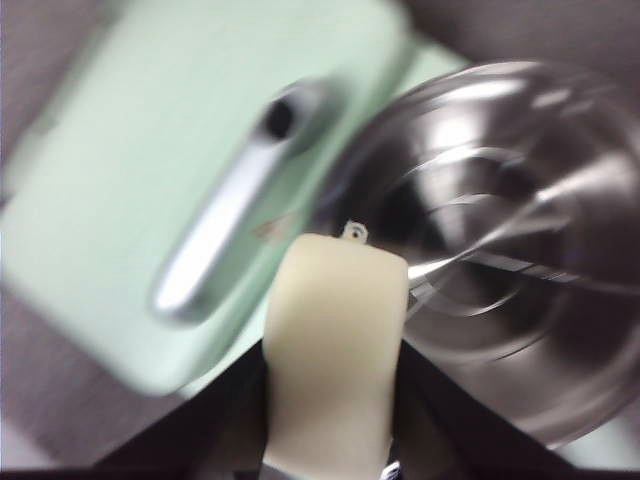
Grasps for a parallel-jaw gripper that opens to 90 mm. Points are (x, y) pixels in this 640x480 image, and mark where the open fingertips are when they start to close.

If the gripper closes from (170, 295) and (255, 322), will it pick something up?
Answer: No

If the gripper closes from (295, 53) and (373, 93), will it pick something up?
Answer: No

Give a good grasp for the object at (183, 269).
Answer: [[216, 175], [280, 236]]

